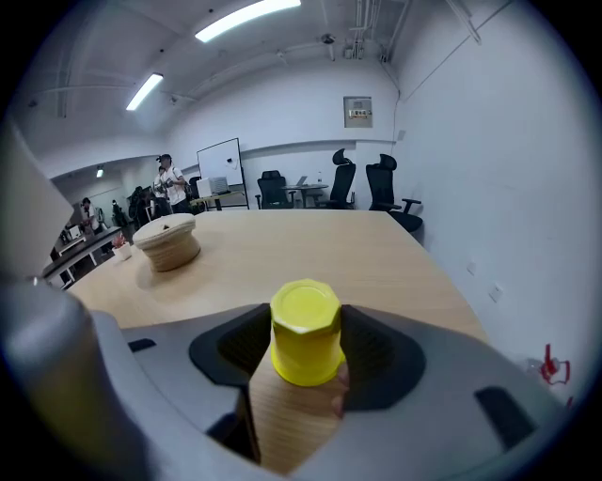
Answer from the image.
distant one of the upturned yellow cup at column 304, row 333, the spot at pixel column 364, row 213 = the spot at pixel column 364, row 213
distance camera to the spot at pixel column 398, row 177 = 196.3 centimeters
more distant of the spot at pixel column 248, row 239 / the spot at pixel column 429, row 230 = the spot at pixel column 429, row 230
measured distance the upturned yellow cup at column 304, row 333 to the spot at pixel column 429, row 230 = 181.8 centimeters
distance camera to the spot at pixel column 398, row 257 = 26.4 centimeters
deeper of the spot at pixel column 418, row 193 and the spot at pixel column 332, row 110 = the spot at pixel column 332, row 110
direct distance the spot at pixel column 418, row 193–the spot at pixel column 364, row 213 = 156.3 centimeters
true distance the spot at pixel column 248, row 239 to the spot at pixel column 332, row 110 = 258.5 centimeters
